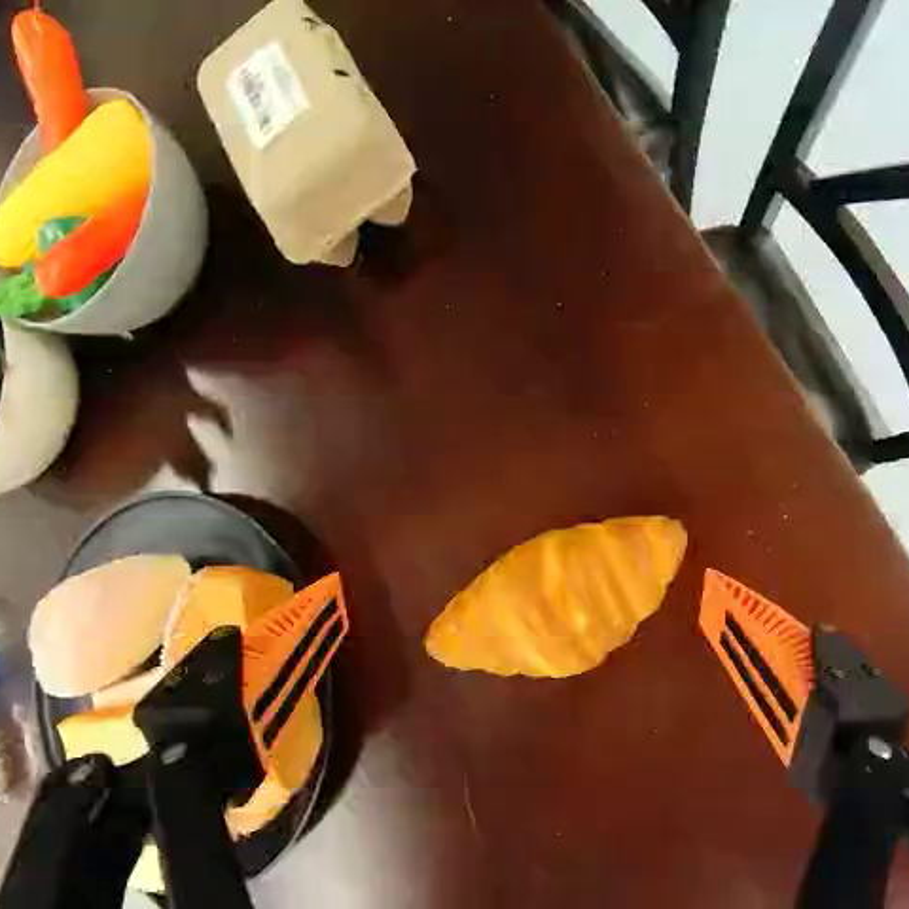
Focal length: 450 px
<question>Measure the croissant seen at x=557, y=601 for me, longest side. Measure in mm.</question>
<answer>About 124 mm</answer>
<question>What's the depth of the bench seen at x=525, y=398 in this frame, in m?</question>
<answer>About 0.27 m</answer>
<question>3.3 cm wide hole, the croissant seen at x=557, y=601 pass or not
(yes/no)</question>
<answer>No</answer>
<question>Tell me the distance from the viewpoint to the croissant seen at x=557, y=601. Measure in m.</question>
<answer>About 0.21 m</answer>
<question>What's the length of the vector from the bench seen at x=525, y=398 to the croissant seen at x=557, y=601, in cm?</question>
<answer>About 12 cm</answer>
